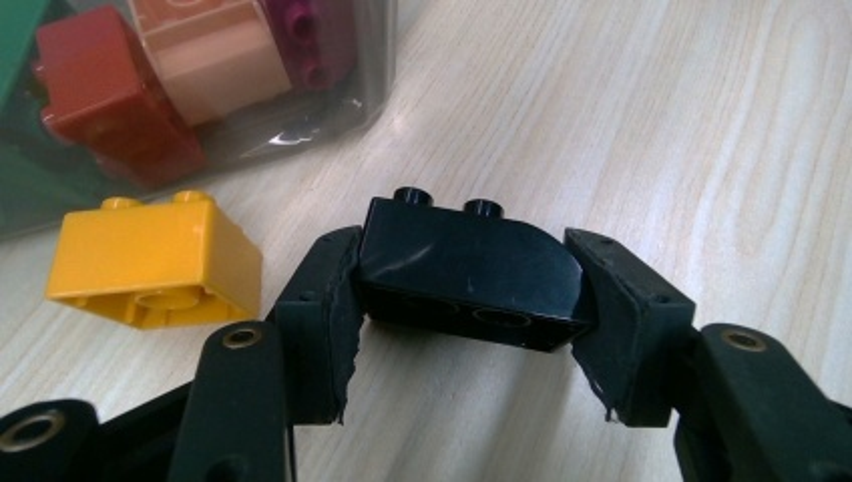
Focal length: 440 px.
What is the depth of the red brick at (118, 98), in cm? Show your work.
Actual size ≈ 2.5 cm
Edges: (58, 136), (153, 76)
Size in pixels = √((153 − 58)² + (136 − 76)²) = 112 px
Depth = focal length × actual size ÷ size in pixels = 440 × 2.5 ÷ 112 = 9.8 cm
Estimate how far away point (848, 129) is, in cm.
13.7
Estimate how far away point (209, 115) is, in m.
0.125
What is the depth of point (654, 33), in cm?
15.4
